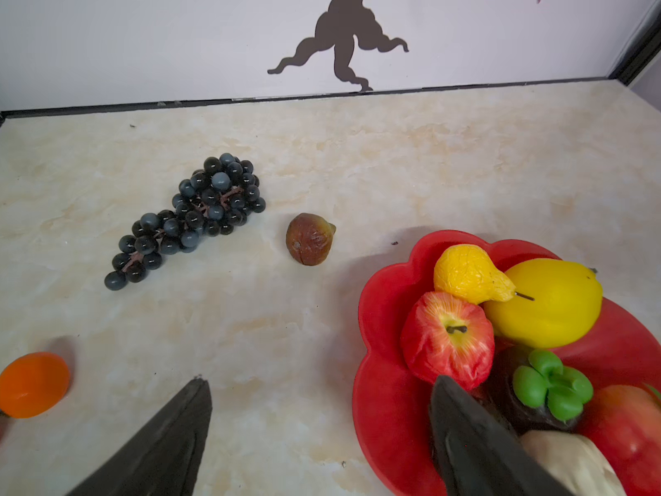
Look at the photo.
<question>i need the depth for the brown fig near 308,238</question>
<answer>about 276 millimetres</answer>
<question>Before the grasp: does the brown fig near 308,238 fit within a 100 millimetres grip aperture?</question>
<answer>yes</answer>
<question>what is distance between the brown fig near 308,238 and the black grapes near 190,219</question>
<answer>about 121 millimetres</answer>
